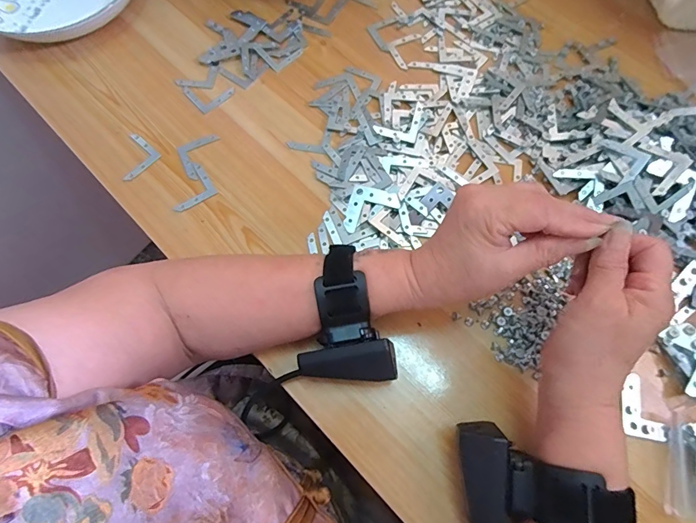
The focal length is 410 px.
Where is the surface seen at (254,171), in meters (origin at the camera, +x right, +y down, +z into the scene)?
(-0.091, -0.087, 0.394)

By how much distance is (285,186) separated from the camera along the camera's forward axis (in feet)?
1.272

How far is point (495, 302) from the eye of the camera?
342mm

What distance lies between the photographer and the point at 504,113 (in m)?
0.411

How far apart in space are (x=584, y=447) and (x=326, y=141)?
32.6 centimetres

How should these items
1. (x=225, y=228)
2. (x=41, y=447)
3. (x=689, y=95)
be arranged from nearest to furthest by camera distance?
(x=41, y=447) < (x=225, y=228) < (x=689, y=95)

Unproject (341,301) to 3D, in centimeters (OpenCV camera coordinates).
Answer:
(-0.5, 2.7, 27.3)

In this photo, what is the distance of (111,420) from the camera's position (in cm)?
18.1

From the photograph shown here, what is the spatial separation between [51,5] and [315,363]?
0.561m

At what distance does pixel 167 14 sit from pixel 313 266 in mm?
388

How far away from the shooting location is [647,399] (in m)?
0.327

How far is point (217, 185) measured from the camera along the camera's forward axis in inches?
15.19

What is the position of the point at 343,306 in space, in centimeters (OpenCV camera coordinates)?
(-0.3, 3.1, 27.4)

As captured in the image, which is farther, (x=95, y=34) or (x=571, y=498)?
(x=95, y=34)

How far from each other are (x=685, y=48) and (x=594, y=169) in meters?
0.214

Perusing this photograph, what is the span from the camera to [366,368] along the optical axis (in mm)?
291

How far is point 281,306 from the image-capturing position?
27.9 cm

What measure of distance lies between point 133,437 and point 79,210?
0.634 meters

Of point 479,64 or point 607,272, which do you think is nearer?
point 607,272

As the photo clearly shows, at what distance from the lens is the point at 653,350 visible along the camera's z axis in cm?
33.1

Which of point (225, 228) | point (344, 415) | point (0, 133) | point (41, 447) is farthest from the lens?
point (0, 133)

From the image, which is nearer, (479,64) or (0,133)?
(479,64)

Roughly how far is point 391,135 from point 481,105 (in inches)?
4.18
